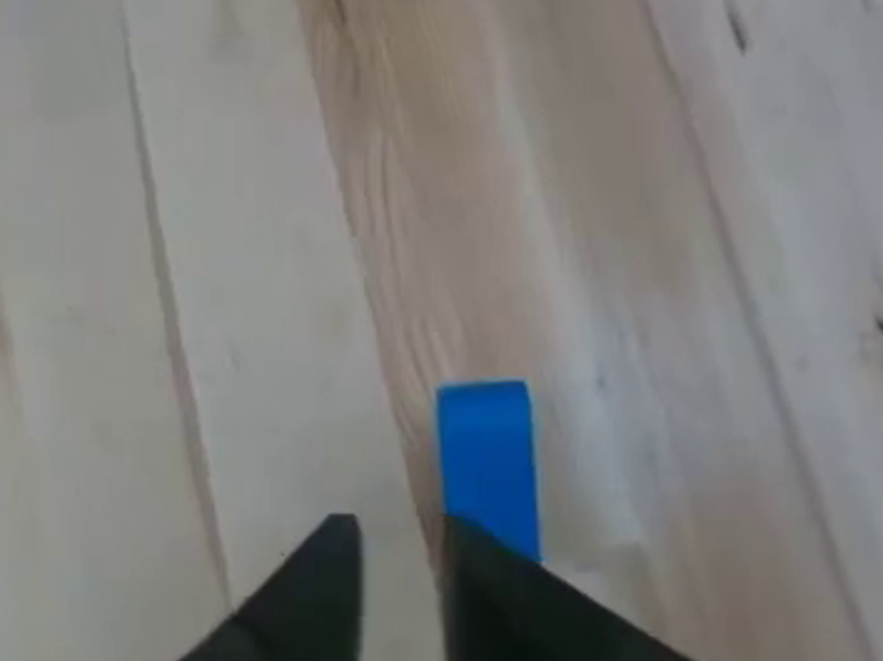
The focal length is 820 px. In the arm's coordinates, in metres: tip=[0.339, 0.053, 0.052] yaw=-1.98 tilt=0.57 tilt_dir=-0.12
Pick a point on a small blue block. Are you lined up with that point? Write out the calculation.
Small blue block: at (490, 465)
Going straight down, the gripper lands at: (432, 551)
Offset right in the picture ≈ 0.013 m
Offset up in the picture ≈ 0.015 m
Picture right, in the arm's axes = (cos(yaw), sin(yaw)) = (cos(-1.98), sin(-1.98)) = (-0.398, -0.917)
Picture up, in the arm's axes = (-sin(yaw), cos(yaw)) = (0.917, -0.398)
Move = offset right * picture right + offset up * picture up = 0.013 * (-0.398, -0.917) + 0.015 * (0.917, -0.398) = (0.009, -0.018) m
Goal = tip + move = (0.339, 0.053) + (0.009, -0.018) = (0.348, 0.035) m
Distance to move = sqrt(0.009^2 + (-0.018)^2) = 0.02012 m
Lined up (within 0.02 m)? 0.02012 >= 0.02, so no
